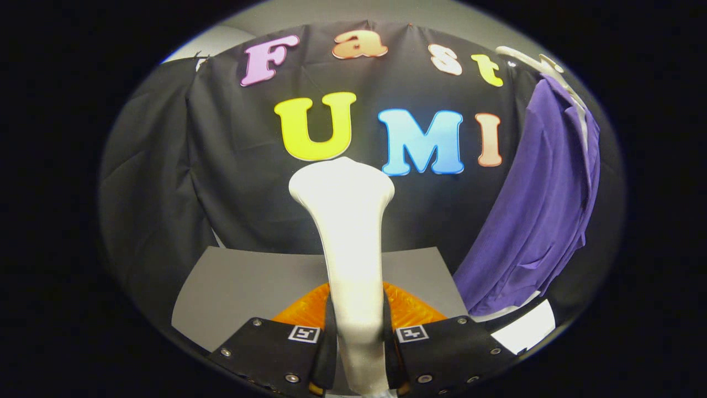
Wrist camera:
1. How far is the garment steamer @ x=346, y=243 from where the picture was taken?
Somewhere near 12.1 cm.
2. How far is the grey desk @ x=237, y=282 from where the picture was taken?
Somewhere near 26.6 cm.
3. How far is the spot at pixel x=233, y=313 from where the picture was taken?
Somewhere near 19.9 cm.
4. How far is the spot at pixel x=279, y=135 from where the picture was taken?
Somewhere near 58.6 cm.
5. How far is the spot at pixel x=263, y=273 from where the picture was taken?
Somewhere near 29.1 cm.
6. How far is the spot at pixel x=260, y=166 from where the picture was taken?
Somewhere near 62.0 cm.
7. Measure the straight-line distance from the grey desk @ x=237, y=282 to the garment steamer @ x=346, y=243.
I get 30.5 cm.
